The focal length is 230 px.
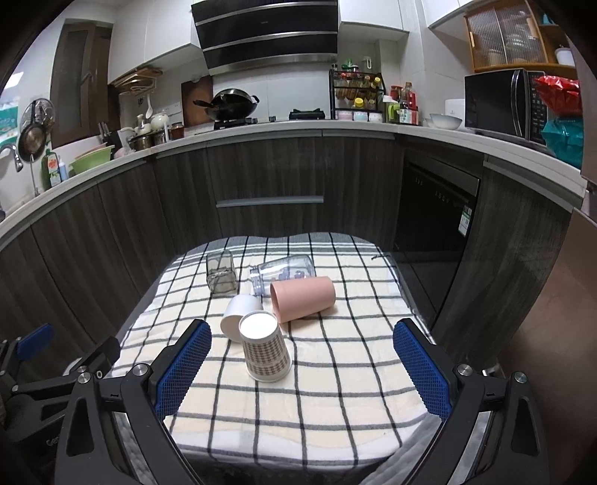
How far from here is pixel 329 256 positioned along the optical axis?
1.890 feet

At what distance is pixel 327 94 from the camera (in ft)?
4.249

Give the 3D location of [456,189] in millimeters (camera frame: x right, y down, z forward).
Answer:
(470, -207, 566)

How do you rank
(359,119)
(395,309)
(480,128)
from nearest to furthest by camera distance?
(395,309) < (480,128) < (359,119)

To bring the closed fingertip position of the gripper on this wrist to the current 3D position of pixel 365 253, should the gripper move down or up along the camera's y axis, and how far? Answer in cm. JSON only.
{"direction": "up", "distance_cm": 4.6}

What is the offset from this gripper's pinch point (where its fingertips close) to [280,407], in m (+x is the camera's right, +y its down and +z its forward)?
(-0.030, 0.166, 0.132)

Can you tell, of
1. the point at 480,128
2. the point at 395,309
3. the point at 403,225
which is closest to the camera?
the point at 395,309

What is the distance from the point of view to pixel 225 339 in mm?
367

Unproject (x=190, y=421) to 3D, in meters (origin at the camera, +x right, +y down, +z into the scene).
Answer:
(-0.154, 0.227, 0.230)

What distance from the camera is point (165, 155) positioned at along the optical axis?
3.348ft

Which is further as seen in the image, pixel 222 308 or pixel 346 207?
pixel 346 207

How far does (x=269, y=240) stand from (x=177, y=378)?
1.976 ft

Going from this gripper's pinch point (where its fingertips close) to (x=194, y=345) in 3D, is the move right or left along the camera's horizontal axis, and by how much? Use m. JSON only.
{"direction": "left", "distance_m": 0.050}

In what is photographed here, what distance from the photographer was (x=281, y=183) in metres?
1.113

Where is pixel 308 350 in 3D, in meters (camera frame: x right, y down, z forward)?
(0.010, 0.148, 0.345)

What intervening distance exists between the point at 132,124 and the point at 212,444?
6.872ft

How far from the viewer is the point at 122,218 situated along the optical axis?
2.814ft

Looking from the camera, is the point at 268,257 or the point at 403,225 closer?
the point at 268,257

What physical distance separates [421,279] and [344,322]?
0.632 meters

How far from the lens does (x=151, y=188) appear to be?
1.071 meters

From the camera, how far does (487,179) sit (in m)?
0.404

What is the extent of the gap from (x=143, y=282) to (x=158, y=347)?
0.921 m

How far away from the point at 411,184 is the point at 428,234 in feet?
0.891

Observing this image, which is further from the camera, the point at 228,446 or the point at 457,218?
the point at 457,218

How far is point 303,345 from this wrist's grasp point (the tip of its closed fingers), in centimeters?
25.0

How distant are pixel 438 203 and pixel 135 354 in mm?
948

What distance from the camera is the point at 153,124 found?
123.8 centimetres
